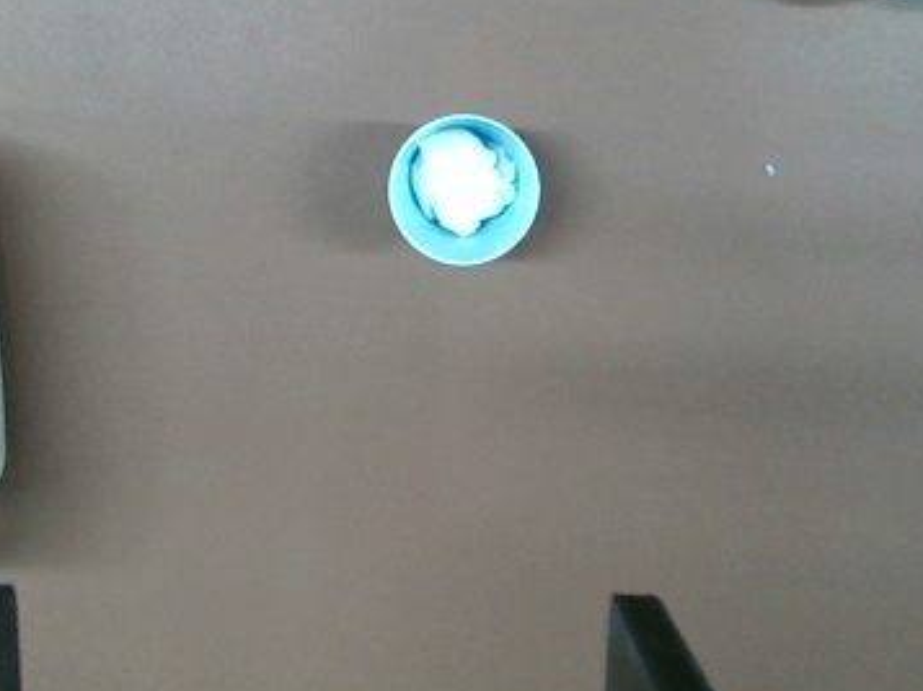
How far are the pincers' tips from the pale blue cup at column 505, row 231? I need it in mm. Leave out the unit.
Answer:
393
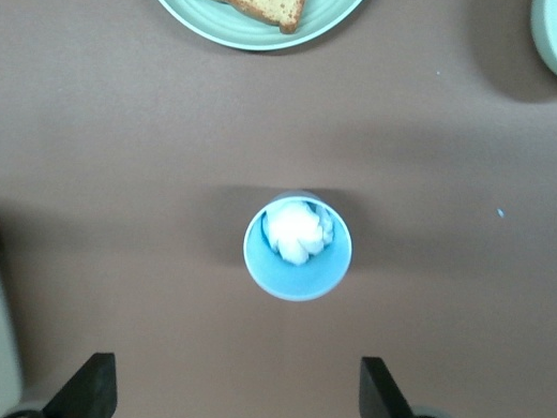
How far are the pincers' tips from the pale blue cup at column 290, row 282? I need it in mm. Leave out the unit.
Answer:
166
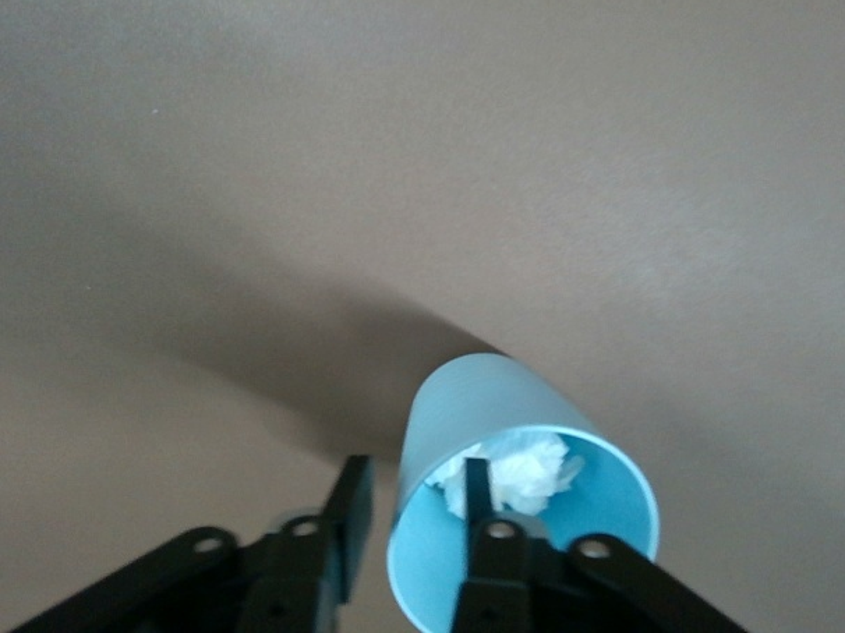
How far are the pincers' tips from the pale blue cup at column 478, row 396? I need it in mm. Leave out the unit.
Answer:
39
